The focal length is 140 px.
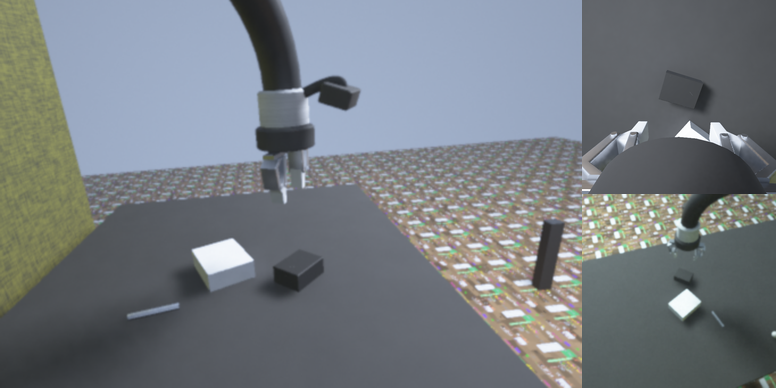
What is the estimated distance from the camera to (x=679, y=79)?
0.23 metres

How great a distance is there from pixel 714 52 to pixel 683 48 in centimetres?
5.5

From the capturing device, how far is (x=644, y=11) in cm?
22.5

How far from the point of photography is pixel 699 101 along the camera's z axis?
0.27 metres

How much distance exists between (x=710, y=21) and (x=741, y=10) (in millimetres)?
50

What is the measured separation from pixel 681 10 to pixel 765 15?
0.14 metres

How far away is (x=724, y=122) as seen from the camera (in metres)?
0.28

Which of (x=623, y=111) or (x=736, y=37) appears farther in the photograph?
(x=623, y=111)

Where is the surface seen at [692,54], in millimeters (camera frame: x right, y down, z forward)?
(23, -73, 245)

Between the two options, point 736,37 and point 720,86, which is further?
point 720,86

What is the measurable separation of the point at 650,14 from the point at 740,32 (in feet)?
0.49

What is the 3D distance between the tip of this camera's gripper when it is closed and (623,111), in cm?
17.7

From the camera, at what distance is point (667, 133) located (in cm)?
29.3

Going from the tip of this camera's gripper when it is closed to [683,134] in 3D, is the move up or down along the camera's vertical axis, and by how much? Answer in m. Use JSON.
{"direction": "down", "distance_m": 0.038}

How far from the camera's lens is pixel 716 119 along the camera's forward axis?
0.28 m

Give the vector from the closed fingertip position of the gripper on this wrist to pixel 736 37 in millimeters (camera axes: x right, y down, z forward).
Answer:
(95, -131, 100)

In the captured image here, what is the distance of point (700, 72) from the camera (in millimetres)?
254

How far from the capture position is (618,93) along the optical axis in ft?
0.88

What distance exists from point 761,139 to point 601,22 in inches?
14.54

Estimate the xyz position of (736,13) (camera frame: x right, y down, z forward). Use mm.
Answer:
(92, -133, 226)

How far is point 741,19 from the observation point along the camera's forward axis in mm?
229

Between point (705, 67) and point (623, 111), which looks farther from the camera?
point (623, 111)

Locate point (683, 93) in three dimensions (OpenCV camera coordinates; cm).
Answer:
(0.8, -0.5, 23.7)

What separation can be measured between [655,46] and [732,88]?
0.16 meters

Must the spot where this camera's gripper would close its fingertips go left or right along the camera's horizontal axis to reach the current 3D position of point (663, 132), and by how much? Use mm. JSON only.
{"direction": "left", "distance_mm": 32}
